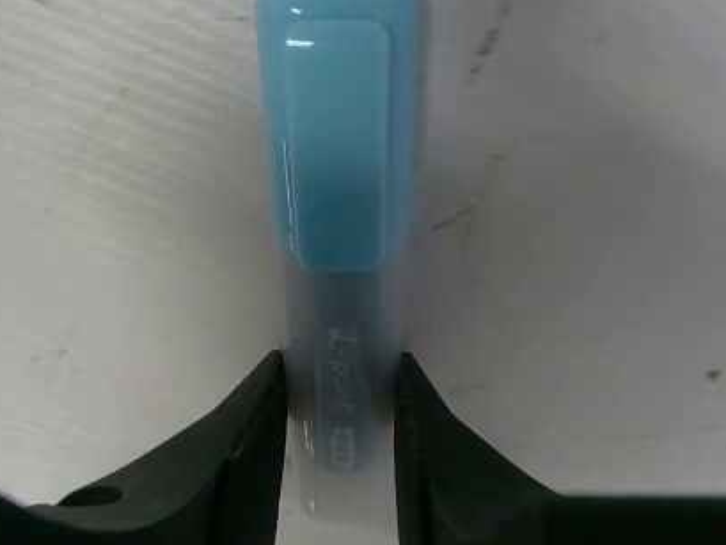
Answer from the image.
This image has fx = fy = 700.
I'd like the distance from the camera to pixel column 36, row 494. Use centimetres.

18.1 cm.

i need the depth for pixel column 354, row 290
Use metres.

0.125 m.

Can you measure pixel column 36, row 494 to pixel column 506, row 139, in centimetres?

15.1 cm.

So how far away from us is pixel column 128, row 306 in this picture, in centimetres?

14.4 cm.

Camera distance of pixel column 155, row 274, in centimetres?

13.9 cm.

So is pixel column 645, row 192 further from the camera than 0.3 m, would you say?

No.

